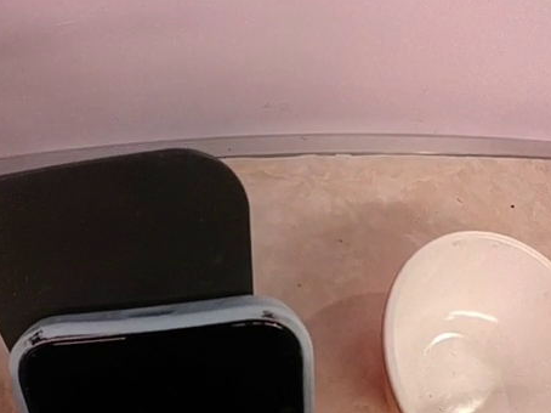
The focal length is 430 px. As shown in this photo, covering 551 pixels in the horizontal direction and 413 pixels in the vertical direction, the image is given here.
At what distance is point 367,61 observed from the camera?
27.7 cm

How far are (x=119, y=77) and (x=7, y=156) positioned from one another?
11.7 cm

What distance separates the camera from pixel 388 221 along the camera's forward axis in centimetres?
26.1

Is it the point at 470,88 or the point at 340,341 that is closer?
the point at 340,341

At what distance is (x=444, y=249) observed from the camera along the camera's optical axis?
184 mm

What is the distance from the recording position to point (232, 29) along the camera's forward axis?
244 millimetres

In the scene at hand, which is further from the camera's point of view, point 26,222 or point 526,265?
point 526,265

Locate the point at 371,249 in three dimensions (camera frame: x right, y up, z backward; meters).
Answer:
(0.057, -0.025, -0.246)

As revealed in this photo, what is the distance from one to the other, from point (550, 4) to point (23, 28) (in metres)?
0.351

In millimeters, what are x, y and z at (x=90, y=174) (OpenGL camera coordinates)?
(-33, 6, -72)

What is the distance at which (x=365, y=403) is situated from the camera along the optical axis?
19.0 cm

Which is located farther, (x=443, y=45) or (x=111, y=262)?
(x=443, y=45)

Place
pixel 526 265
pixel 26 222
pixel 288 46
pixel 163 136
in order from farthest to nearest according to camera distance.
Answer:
pixel 163 136 > pixel 288 46 > pixel 526 265 > pixel 26 222

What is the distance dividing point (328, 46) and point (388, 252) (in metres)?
0.135

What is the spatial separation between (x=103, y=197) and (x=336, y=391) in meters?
0.161

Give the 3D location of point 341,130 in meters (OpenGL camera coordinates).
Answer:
(0.051, 0.058, -0.324)

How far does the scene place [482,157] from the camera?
1.029 feet

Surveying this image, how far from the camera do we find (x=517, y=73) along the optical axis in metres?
0.295

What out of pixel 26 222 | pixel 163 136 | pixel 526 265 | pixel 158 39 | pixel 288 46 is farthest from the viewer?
pixel 163 136

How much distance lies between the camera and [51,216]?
0.239 feet

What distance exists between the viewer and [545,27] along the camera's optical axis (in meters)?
0.260
